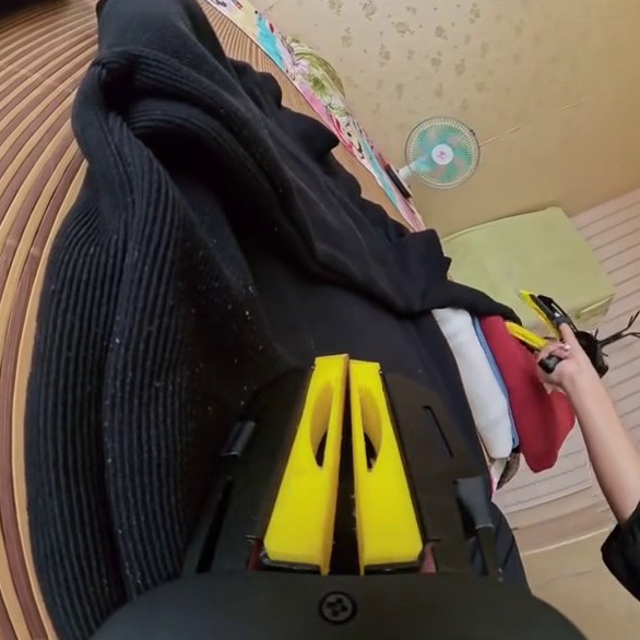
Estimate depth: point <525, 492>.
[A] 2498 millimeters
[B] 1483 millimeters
A
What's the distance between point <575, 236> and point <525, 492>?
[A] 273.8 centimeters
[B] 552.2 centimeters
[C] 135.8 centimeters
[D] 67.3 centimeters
A
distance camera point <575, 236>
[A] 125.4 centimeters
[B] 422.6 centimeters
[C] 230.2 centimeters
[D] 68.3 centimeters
C
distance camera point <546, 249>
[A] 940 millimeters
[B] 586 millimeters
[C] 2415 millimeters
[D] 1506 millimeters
C
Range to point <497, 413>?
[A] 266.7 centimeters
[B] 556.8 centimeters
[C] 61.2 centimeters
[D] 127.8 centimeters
C
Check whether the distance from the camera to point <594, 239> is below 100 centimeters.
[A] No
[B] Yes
A
